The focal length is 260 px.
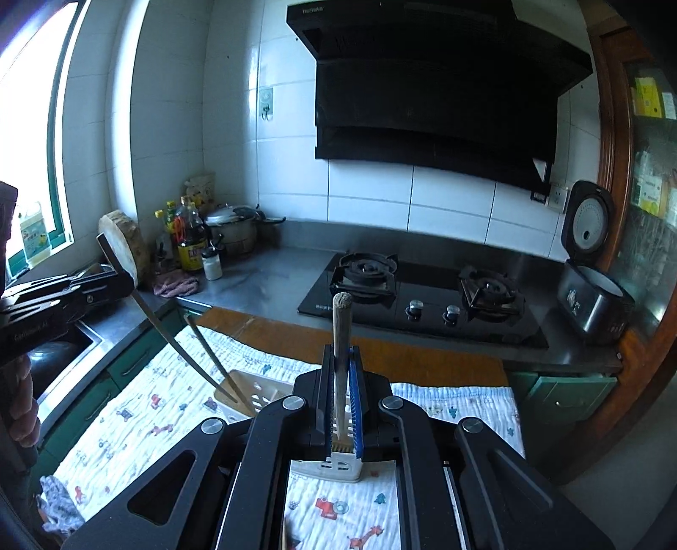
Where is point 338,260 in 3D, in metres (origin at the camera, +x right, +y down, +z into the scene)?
(0.002, -0.106, 0.993)

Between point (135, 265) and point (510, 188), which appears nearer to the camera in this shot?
point (135, 265)

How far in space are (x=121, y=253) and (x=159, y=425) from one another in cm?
66.2

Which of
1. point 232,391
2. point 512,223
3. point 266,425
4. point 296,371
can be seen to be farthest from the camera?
point 512,223

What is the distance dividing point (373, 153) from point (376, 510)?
968 millimetres

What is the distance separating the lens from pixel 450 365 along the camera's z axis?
1.699ft

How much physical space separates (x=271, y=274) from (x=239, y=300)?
18.1 cm

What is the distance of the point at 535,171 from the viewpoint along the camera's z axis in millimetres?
674

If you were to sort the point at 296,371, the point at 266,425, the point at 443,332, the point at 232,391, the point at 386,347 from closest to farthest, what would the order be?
the point at 266,425
the point at 232,391
the point at 296,371
the point at 386,347
the point at 443,332

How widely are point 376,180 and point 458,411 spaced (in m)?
0.828

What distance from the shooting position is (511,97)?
1.788ft

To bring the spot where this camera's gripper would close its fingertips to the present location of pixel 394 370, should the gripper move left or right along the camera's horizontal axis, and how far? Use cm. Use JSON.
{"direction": "right", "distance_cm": 11.7}

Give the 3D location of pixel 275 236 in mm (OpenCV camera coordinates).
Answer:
(-274, -230, 1119)

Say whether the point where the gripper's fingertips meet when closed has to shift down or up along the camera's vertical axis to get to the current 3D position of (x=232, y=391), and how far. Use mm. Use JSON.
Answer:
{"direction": "down", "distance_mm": 100}

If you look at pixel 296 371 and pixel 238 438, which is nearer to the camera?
pixel 238 438

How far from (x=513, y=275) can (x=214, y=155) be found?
1.445 meters

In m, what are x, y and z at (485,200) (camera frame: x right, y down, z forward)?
(0.563, -0.335, 0.841)

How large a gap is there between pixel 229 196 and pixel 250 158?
22.0 cm

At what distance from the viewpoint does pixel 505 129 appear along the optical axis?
617 mm

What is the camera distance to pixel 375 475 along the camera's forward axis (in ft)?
1.013

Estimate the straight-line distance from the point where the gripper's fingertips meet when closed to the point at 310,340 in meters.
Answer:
0.473

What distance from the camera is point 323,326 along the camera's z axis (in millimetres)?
651

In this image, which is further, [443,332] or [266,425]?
[443,332]

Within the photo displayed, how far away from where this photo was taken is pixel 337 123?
0.771 m

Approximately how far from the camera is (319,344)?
57.9 cm

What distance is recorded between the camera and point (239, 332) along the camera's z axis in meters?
0.600

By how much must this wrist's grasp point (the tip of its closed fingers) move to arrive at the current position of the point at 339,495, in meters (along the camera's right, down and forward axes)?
(0.002, 0.255, 0.152)
